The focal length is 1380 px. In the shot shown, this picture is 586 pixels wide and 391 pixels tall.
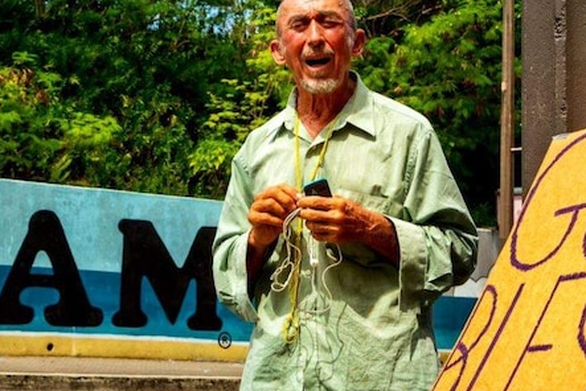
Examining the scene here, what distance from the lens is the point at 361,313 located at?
3.24 metres

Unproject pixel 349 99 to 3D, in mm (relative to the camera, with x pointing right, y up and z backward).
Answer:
(138, 234, -3386)

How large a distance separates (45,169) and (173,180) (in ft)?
7.24

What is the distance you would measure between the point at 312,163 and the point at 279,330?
1.35 feet

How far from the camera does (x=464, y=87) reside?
27.7 metres

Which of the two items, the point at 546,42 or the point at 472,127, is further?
the point at 472,127

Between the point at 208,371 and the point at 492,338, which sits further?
the point at 208,371

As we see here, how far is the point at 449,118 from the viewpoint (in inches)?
1114

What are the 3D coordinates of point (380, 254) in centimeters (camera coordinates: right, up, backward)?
(20, -14, -322)

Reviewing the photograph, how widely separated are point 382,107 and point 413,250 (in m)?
0.39

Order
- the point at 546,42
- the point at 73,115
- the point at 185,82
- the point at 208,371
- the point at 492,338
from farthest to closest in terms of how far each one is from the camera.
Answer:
the point at 185,82
the point at 73,115
the point at 208,371
the point at 546,42
the point at 492,338

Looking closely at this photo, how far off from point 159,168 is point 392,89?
625 centimetres

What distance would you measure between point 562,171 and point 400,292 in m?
0.50

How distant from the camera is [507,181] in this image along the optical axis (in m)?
21.3

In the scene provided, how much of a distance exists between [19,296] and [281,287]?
1482 cm

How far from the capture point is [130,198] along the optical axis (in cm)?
1887

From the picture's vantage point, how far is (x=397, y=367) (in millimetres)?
3219

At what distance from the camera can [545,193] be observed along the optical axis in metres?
3.33

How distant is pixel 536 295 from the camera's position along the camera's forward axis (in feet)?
9.99

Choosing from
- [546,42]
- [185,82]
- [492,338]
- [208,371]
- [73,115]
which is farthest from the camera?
[185,82]

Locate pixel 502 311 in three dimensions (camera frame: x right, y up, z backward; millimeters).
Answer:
(469, -260, -3131)

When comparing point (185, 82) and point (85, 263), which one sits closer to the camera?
point (85, 263)

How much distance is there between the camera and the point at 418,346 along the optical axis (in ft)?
10.8
